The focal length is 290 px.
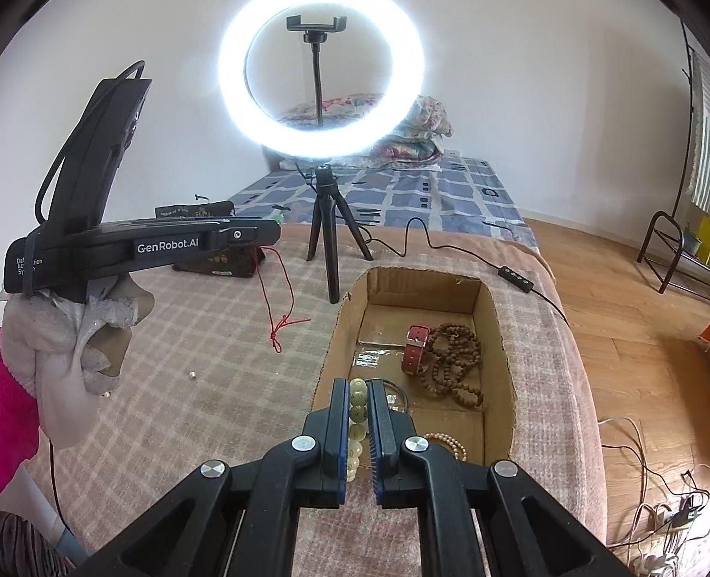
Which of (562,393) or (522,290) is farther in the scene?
(522,290)

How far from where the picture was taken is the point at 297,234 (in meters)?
0.633

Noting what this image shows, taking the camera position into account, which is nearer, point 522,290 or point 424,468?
point 424,468

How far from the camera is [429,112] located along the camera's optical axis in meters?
0.934

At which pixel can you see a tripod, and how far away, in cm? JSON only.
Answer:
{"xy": [330, 248], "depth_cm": 43.7}

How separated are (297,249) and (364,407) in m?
0.501

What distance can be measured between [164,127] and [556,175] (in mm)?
1862

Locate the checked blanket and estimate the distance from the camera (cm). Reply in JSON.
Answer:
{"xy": [199, 360], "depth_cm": 35.6}

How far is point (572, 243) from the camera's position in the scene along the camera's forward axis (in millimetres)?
1283

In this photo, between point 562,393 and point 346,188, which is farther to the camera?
point 346,188

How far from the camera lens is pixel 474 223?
0.691 metres

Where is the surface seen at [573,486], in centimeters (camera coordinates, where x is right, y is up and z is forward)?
(22.5, -19.5, 18.1)

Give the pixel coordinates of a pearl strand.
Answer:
(448, 443)

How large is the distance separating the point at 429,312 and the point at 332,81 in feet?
4.998

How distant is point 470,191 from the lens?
36.74 inches

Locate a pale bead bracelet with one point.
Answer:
(356,420)

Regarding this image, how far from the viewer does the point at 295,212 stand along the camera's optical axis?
0.772 meters

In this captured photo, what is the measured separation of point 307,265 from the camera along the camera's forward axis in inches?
20.96

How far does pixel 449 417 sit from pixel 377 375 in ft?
0.313

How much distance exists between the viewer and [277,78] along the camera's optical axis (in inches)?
44.16

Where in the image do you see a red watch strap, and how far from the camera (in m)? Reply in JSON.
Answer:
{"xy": [416, 349], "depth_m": 0.289}

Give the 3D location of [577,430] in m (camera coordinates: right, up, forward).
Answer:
(0.254, -0.155, 0.230)
